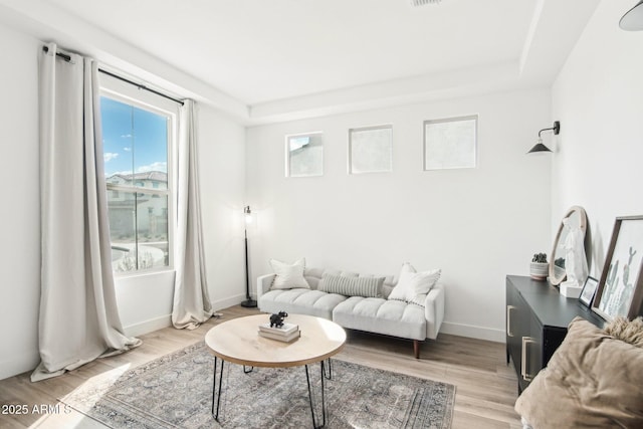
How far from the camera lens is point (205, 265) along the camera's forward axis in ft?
14.3

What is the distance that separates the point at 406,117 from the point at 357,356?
274 centimetres

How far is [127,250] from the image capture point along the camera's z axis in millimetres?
3670

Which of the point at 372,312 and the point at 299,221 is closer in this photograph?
the point at 372,312

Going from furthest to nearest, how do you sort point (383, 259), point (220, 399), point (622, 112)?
1. point (383, 259)
2. point (220, 399)
3. point (622, 112)

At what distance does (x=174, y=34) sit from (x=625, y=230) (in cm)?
349

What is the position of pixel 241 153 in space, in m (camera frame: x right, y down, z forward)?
(-1.19, -0.92, 5.10)

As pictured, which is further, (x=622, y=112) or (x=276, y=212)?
(x=276, y=212)

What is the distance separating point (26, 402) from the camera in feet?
7.69

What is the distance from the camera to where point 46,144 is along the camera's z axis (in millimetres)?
2805

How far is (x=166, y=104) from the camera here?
398cm

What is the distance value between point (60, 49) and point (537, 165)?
15.0ft

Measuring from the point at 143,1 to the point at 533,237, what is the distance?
13.3ft

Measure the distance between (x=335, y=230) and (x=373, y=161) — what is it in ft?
3.36

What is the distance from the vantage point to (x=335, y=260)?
177 inches

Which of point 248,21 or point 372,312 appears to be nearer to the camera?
point 248,21

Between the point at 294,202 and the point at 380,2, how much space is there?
9.19ft

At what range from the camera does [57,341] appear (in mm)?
2854

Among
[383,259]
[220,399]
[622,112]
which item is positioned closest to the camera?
[622,112]

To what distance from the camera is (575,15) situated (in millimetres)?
2266

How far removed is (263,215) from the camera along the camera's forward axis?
503 cm

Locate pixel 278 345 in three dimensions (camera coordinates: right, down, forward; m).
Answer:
(-0.28, 0.87, 2.27)

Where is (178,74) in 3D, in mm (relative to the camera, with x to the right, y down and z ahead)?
(-1545, -1507, 3680)
